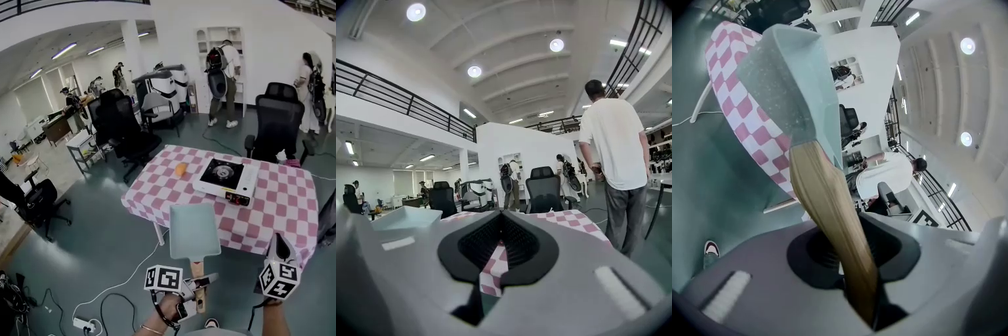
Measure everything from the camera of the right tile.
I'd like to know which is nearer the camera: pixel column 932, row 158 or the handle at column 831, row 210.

the handle at column 831, row 210

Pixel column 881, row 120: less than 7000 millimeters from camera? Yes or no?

yes

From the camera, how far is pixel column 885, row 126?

531.8 centimeters

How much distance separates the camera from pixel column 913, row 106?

557.3 centimeters

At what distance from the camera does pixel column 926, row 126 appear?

517.1 centimeters

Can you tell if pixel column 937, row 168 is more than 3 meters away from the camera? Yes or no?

yes

